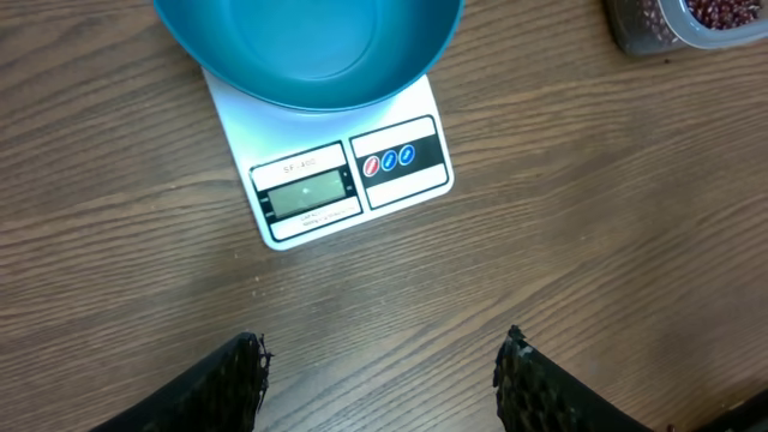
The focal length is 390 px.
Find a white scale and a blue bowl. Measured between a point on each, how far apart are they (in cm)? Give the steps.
White scale: pixel (342, 167), depth ≈ 28.3 cm
Blue bowl: pixel (316, 54), depth ≈ 26.1 cm
Gap across the image ≈ 7.5 cm
Depth gap = 28.3 - 26.1 = 2.2 cm
Straight-line distance = √(gap across the image² + depth gap²) = √(7.5² + 2.2²) = 7.8 cm
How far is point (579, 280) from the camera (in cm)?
35.8
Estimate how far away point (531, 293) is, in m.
0.345
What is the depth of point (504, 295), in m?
0.338
